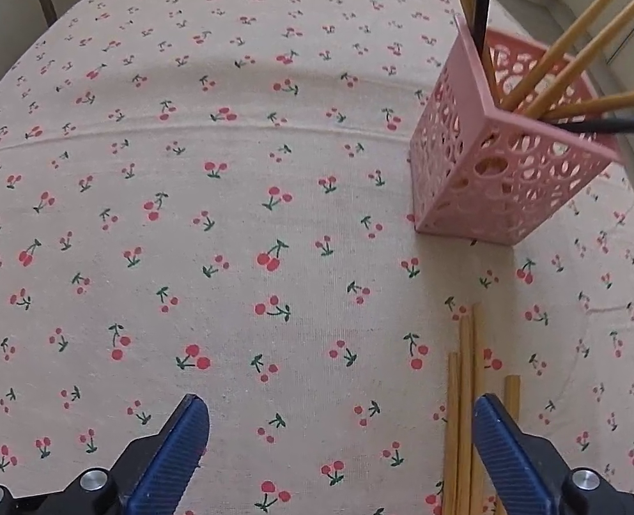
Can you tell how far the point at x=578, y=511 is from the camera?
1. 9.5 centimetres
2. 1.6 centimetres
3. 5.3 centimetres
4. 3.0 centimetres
3. 5.3 centimetres
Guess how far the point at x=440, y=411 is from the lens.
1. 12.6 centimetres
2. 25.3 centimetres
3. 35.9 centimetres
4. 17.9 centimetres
4. 17.9 centimetres
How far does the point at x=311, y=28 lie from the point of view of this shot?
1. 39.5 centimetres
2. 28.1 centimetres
2. 28.1 centimetres
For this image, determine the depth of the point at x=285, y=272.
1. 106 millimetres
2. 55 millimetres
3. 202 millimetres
3. 202 millimetres
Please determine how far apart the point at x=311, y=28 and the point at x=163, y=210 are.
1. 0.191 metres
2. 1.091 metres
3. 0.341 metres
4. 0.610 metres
1. 0.191 metres
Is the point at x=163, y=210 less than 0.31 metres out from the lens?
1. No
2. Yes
2. Yes
